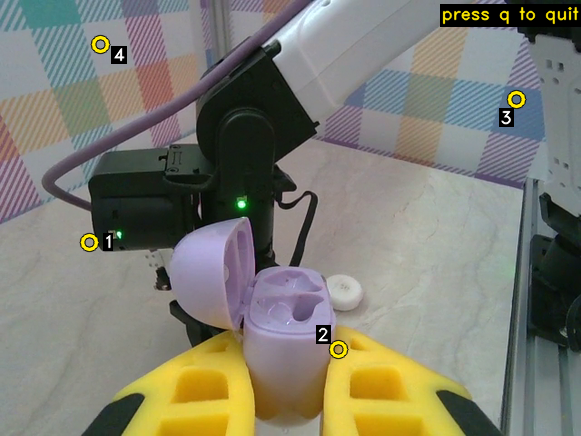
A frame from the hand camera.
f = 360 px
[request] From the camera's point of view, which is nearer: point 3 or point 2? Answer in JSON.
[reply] {"result": "point 2"}
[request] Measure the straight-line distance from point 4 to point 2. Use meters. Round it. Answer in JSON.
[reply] {"result_m": 0.75}
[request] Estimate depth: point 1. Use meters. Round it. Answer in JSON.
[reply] {"result_m": 0.52}
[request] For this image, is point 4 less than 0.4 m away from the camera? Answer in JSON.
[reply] {"result": false}
